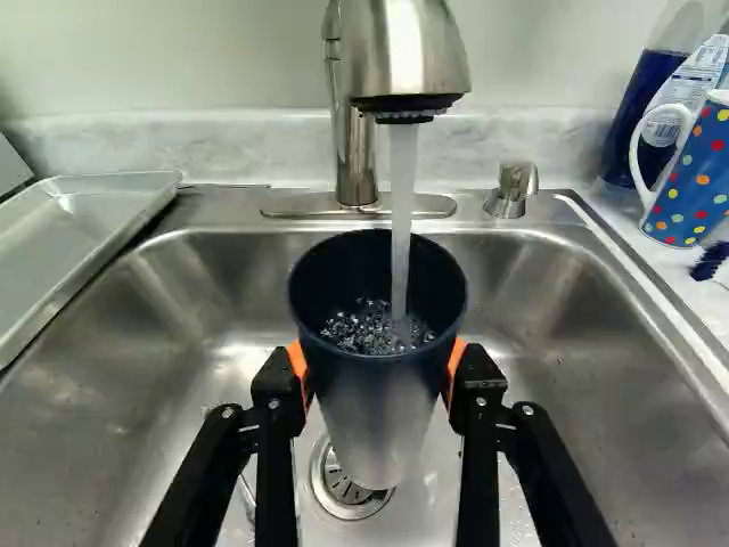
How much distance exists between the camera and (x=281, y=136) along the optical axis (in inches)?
14.86

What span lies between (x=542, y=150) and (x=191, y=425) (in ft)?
1.985

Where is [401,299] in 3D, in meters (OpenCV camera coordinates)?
(0.014, 0.008, 0.147)

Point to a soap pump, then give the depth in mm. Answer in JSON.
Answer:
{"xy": [513, 188], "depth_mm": 329}

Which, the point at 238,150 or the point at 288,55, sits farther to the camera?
the point at 238,150

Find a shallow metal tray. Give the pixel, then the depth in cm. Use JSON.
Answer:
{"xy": [85, 234], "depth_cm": 33.4}

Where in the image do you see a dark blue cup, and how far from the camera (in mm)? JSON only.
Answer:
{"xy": [371, 394], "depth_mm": 99}

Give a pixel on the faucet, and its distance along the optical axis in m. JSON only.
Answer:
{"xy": [406, 51], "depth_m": 0.094}

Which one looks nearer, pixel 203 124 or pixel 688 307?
pixel 688 307

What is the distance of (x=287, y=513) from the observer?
0.083 m

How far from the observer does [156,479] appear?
307mm

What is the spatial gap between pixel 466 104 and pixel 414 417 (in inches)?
16.00

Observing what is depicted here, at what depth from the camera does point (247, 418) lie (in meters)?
0.121

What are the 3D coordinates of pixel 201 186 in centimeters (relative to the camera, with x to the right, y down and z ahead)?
(-26.5, -15.1, 41.5)

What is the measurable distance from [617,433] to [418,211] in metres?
0.309

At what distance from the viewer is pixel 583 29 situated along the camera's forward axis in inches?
12.32

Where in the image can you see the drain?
(341, 483)

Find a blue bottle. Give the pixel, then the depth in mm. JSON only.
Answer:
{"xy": [643, 103], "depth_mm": 294}

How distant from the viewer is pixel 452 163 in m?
0.395

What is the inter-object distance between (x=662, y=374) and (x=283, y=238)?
1.289 ft

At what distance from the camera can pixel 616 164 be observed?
33.7 centimetres

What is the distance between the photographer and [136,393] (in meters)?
0.309

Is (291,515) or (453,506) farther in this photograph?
(453,506)
